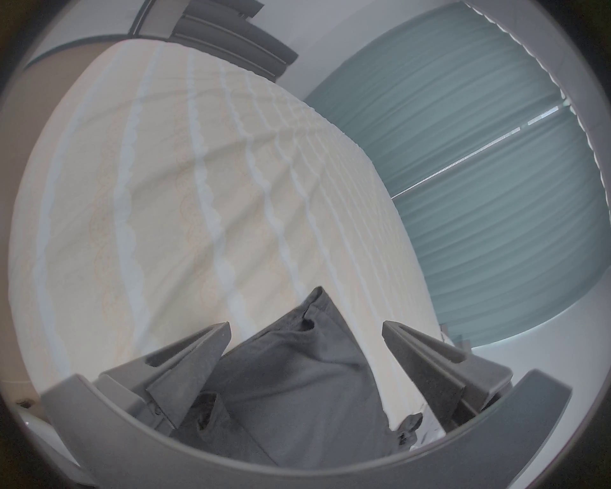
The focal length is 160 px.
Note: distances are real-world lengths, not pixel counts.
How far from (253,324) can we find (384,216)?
0.69m

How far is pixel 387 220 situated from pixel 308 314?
66.7 cm

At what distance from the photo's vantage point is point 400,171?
130.3 centimetres

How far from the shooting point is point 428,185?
3.869 feet

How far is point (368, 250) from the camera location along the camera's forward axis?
383 mm

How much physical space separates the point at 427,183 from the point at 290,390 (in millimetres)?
1659

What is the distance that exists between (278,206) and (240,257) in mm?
91

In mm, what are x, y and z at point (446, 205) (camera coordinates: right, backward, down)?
(1212, -1115, -330)

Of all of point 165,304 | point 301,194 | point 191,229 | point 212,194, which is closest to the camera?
point 165,304

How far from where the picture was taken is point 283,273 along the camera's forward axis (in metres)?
0.18

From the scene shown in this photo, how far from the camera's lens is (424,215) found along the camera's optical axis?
1.25 metres

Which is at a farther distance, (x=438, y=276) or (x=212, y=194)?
(x=438, y=276)

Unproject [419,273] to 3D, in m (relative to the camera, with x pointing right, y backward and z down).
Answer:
(0.730, -0.909, 0.184)

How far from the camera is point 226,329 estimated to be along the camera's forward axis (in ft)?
0.30

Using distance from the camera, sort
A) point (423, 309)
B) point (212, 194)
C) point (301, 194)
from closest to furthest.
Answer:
1. point (212, 194)
2. point (301, 194)
3. point (423, 309)

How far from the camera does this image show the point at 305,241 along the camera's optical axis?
8.93 inches

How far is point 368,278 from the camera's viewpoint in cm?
33.0

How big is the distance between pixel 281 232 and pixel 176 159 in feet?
0.47

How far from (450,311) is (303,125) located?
1.90 m

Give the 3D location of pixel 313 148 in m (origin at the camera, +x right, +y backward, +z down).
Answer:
(0.022, -0.382, -0.242)

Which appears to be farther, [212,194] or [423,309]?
[423,309]

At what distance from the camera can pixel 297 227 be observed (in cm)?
22.4

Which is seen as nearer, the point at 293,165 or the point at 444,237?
the point at 293,165
